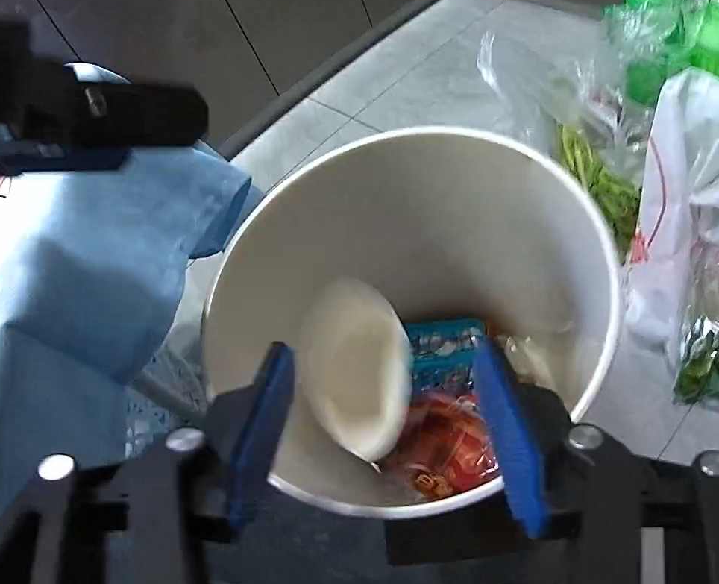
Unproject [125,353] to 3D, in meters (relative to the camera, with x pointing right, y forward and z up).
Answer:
(-0.097, 0.172, -0.028)

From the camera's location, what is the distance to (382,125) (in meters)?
0.986

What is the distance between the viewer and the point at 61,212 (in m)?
0.166

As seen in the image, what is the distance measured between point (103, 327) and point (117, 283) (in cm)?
2.1

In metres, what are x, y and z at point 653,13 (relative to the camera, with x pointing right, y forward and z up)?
(0.420, 0.462, 0.387)

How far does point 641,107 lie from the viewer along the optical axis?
21.17 inches

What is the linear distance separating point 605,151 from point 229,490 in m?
0.794

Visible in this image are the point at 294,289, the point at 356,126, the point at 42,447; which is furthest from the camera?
the point at 356,126

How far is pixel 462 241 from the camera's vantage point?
0.307 meters

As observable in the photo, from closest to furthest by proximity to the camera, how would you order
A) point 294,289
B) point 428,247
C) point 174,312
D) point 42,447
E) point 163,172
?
point 42,447 → point 174,312 → point 163,172 → point 294,289 → point 428,247

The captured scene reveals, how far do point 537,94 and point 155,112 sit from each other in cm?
75.1

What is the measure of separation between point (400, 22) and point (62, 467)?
54.60 inches

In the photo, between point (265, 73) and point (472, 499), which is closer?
point (472, 499)

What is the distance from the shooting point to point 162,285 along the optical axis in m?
0.192

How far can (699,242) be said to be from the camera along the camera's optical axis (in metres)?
0.542

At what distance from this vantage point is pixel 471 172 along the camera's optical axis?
0.810ft

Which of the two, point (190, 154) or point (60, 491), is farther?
point (190, 154)

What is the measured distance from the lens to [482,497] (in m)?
0.143

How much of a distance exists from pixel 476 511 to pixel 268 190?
2.717ft

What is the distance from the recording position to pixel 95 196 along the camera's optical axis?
0.184 meters

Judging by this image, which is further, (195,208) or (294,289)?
(294,289)

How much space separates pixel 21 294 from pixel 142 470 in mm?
119

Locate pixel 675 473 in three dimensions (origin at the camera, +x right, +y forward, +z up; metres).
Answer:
(0.059, 0.068, -0.037)
